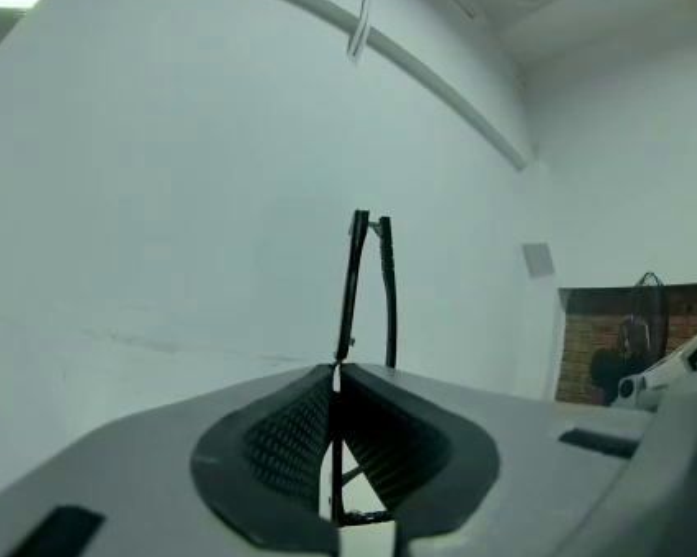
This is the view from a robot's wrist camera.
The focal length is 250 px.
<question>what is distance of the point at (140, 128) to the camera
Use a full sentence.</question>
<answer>In this image, the depth of the point at (140, 128) is roughly 37.0 cm.</answer>
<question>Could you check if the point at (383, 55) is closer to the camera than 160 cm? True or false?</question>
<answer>true</answer>
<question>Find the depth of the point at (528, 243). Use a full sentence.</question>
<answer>From the viewpoint of this photo, the point at (528, 243) is 127.9 cm away.</answer>
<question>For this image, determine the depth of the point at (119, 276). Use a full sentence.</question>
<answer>The z-distance from the camera to the point at (119, 276) is 38.1 cm.</answer>
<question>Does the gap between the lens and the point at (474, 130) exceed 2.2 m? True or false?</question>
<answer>false</answer>
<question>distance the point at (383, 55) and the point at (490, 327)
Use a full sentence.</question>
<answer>As the crow flies, the point at (383, 55) to the point at (490, 327) is 124.1 cm.</answer>
